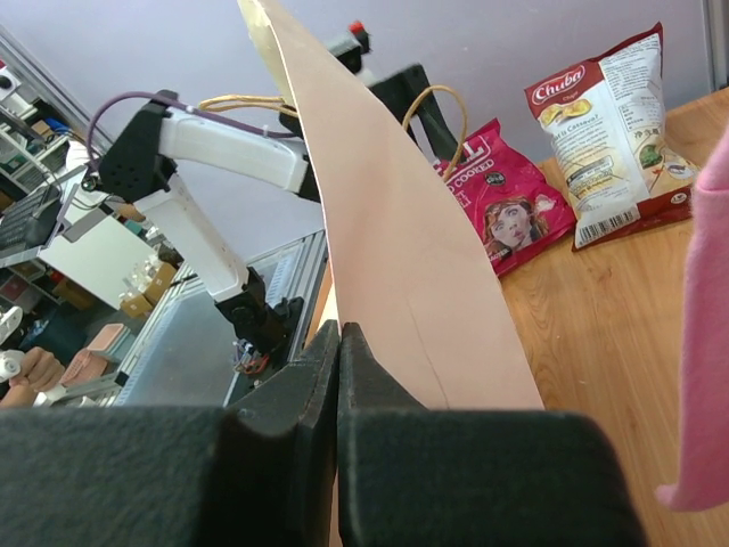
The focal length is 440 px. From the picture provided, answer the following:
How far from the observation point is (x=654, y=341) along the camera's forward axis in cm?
44.6

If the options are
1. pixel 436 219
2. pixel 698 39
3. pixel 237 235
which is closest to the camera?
pixel 436 219

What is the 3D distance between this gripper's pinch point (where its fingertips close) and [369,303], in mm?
14

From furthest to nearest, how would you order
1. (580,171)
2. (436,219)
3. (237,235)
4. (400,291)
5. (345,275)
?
1. (237,235)
2. (580,171)
3. (436,219)
4. (400,291)
5. (345,275)

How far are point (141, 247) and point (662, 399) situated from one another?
3.76 m

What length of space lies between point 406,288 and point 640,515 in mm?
340

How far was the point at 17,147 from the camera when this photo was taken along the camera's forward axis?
3669mm

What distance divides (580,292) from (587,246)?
0.238 feet

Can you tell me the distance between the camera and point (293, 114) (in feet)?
1.75

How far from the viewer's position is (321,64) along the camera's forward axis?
17.7 cm

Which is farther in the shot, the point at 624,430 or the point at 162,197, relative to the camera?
the point at 162,197

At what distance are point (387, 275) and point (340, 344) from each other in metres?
0.06

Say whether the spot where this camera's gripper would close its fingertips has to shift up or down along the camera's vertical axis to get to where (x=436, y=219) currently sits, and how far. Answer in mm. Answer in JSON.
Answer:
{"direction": "up", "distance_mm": 43}

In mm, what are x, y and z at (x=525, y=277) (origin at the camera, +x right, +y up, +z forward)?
(221, -9, 595)

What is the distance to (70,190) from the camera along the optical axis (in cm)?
81.6

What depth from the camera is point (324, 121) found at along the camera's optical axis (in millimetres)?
166

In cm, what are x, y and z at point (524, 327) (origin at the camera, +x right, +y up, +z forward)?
(20.0, -7.0, 54.1)

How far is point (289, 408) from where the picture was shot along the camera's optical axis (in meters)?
0.07

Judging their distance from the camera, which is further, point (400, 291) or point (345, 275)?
point (400, 291)

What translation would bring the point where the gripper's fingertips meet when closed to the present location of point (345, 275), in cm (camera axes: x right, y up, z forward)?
(0.1, 1.8, 0.1)

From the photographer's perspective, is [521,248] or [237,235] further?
[237,235]

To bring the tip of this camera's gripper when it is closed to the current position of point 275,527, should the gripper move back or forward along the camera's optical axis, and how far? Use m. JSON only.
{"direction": "back", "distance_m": 0.097}

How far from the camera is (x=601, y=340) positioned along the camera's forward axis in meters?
0.48

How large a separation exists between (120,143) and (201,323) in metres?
0.57

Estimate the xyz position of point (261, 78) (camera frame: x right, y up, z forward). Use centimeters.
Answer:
(-17.6, 34.1, 78.0)

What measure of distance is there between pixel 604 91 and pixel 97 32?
2.689 ft

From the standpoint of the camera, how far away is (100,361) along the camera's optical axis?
3.00 metres
